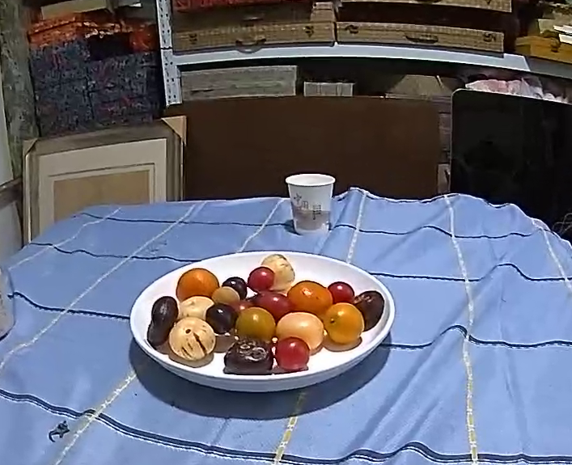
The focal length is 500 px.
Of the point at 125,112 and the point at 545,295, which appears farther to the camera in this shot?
the point at 125,112

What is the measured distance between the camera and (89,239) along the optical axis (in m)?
0.795

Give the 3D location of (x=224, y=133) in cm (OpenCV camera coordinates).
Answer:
(-19.8, -33.3, 163.5)

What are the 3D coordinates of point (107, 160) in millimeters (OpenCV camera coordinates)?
(-611, -270, 1655)

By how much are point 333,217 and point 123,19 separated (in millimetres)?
1742

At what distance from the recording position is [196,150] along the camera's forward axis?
1.656 m

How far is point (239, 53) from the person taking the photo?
1570mm

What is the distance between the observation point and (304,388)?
409 millimetres

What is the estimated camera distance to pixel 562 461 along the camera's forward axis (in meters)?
0.303

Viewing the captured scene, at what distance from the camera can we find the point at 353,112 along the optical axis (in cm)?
156.1

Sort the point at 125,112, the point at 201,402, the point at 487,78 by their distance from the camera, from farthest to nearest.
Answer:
the point at 125,112, the point at 487,78, the point at 201,402

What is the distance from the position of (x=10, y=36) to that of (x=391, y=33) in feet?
4.512

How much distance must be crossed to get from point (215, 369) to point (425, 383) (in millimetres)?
183

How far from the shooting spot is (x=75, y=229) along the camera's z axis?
83.5cm

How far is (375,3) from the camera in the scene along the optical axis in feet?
4.736

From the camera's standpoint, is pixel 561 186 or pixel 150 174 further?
pixel 150 174

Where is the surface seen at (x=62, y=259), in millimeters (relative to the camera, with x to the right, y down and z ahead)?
(-338, 30, 708)

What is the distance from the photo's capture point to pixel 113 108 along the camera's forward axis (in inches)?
69.11

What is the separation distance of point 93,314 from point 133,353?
0.114 meters

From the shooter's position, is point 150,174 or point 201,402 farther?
point 150,174

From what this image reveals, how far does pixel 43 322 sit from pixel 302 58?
1283 millimetres

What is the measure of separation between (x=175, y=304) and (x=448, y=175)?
1.289 meters

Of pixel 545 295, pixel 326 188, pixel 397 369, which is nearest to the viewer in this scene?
pixel 397 369
